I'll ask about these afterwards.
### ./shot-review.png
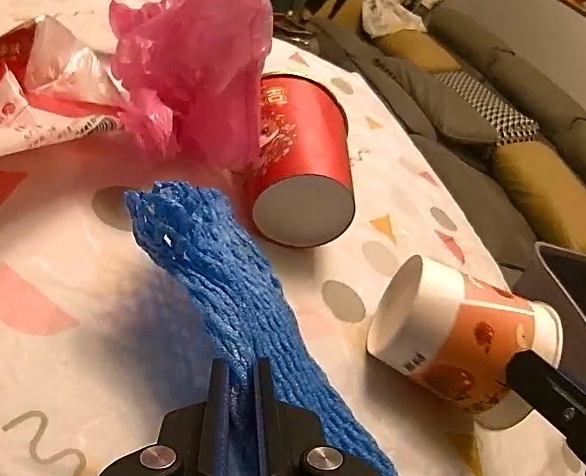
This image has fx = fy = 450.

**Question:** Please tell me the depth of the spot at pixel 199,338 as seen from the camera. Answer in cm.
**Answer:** That's 16.5 cm.

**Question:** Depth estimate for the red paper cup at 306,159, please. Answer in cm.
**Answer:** 20.4 cm from the camera.

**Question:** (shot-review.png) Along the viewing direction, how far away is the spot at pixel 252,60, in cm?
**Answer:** Roughly 20.3 cm.

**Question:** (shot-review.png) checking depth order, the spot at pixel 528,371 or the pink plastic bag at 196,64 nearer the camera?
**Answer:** The closer one is the spot at pixel 528,371.

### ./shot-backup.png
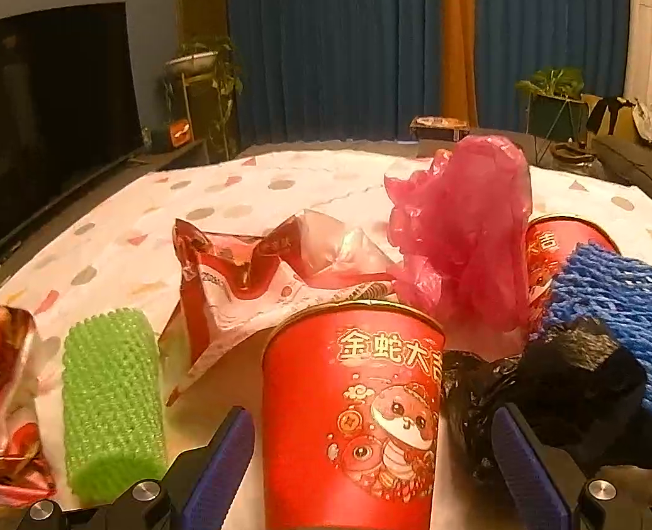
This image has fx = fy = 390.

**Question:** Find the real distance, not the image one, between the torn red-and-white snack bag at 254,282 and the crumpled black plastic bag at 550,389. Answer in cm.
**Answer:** 14.0 cm

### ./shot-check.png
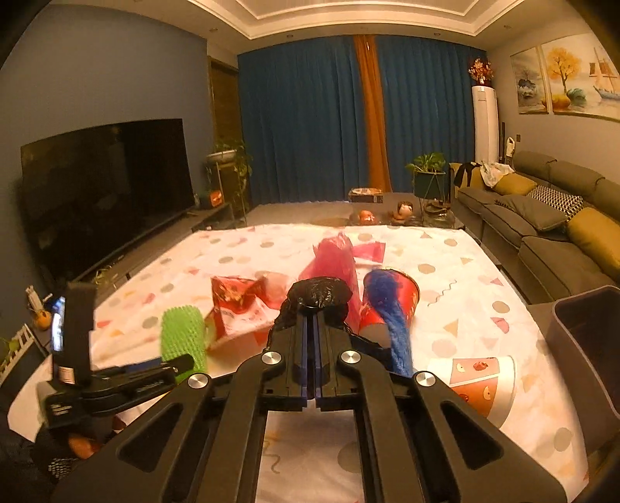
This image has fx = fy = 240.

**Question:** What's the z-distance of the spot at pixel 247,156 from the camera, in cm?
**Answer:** It's roughly 225.9 cm from the lens.

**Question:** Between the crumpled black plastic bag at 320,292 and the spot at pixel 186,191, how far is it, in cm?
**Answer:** 206.2 cm

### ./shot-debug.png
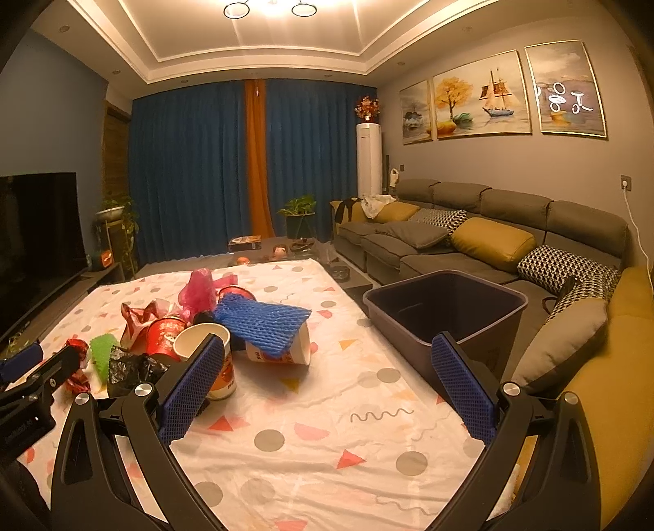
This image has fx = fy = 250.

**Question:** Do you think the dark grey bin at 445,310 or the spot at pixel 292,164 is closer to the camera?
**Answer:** The dark grey bin at 445,310, it seems.

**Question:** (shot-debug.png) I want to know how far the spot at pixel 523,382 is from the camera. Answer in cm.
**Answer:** Roughly 40.2 cm.

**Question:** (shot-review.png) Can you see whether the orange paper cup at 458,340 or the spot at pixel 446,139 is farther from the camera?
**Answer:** The more distant is the spot at pixel 446,139.

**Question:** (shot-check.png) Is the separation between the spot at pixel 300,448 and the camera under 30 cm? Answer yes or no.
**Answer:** yes

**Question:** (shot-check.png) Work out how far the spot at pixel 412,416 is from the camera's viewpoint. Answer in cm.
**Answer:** That's 5.9 cm.

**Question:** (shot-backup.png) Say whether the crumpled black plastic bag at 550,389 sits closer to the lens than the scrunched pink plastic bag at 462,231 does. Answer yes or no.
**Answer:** yes

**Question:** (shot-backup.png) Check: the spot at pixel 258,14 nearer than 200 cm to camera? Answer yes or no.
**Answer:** no

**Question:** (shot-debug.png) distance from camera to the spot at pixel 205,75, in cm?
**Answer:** I'd estimate 223.5 cm.

